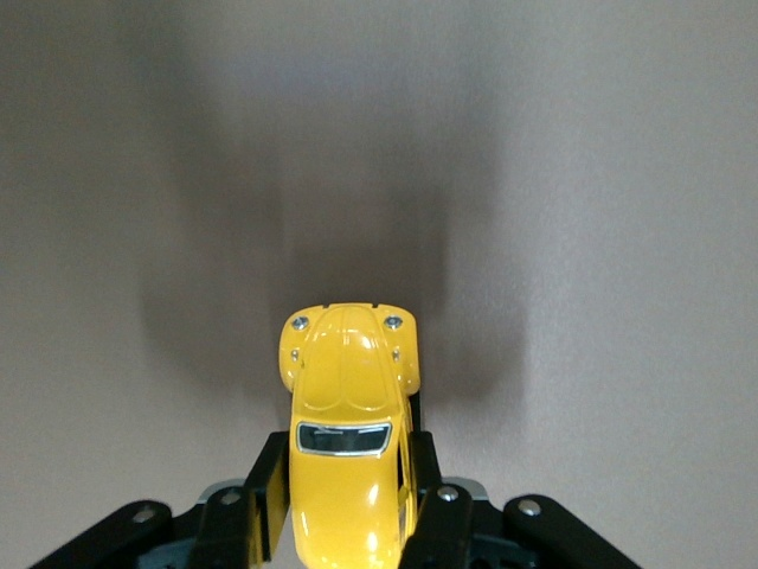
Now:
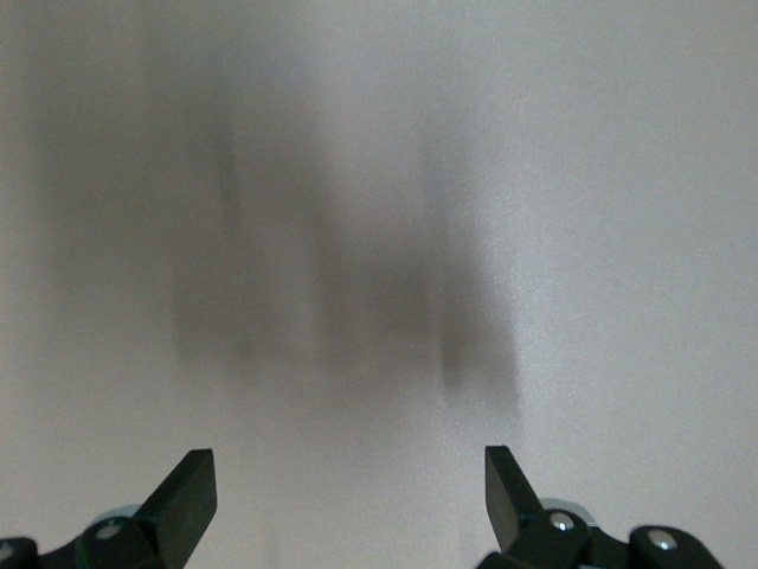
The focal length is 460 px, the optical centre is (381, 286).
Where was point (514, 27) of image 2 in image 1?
[671, 342]
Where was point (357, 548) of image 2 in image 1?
out of view
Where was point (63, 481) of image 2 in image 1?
out of view
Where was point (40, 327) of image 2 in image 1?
out of view
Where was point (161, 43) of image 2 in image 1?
[214, 297]
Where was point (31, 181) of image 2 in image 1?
[44, 437]
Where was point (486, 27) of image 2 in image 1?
[635, 337]
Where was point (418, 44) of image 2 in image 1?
[547, 345]
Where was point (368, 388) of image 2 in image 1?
out of view
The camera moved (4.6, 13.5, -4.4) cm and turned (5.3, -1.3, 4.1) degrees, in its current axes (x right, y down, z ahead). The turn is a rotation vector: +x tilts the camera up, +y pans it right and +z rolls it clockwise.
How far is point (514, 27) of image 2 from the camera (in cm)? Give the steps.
In image 1: (671, 342)
Lens distortion: small
Without the rotation = (671, 342) rotated by (-5.3, 1.3, -4.1) degrees = (695, 365)
Shift in y = 365 − 27 = 338 px
Pixels from centre = 365 − 286 = 79 px
Depth = (focal length × move down − pixels from centre × move ahead) / shift = (460 × 13.5 − 79 × (-4.4)) / 338 = (6210 − (-347.6)) / 338 = 6557.6 / 338 = 19.4 cm
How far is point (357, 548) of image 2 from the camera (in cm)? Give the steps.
In image 1: out of view, so can't triangulate
Depth by eye ≈ 21.4 cm
